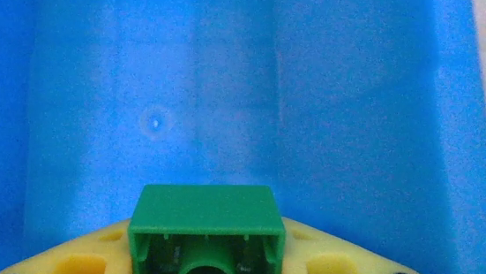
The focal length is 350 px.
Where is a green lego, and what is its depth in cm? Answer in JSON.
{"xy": [206, 243], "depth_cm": 7.6}
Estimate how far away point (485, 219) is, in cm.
7.0
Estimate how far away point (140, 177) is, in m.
0.170
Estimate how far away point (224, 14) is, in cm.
18.4
